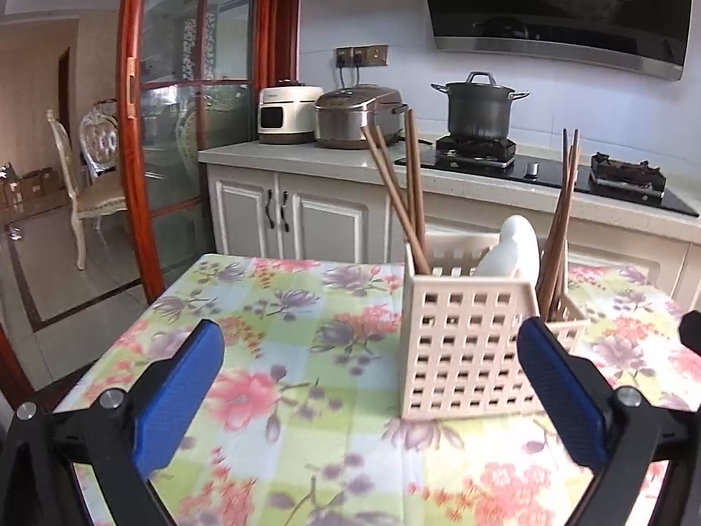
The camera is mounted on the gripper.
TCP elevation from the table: 18.1 cm
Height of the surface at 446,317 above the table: 11.9 cm
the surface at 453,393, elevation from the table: 3.9 cm
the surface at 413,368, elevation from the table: 7.1 cm
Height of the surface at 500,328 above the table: 10.9 cm
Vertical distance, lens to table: 25.8 cm
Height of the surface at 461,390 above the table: 4.2 cm
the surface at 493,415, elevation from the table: 0.0 cm
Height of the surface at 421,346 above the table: 9.3 cm
